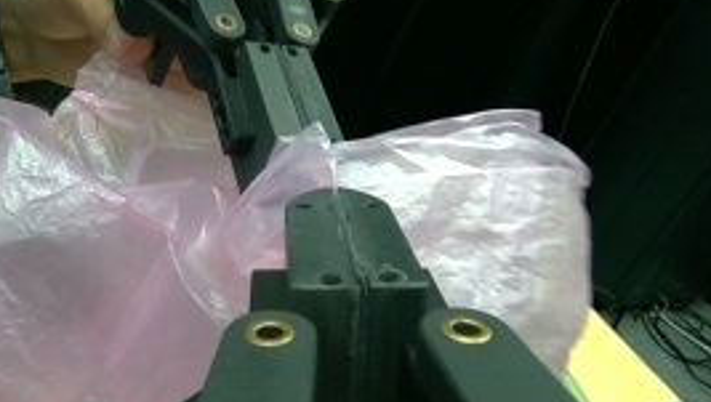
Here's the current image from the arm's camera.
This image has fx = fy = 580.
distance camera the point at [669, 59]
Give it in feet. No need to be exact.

5 feet.

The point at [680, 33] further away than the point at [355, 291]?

Yes.

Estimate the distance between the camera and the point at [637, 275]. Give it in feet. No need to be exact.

6 feet.

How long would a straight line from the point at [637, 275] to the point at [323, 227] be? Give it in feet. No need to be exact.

6 feet.

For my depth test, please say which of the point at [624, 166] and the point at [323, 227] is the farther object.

The point at [624, 166].

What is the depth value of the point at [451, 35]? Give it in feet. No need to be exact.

5 feet.

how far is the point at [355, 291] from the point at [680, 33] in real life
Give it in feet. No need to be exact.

5 feet.

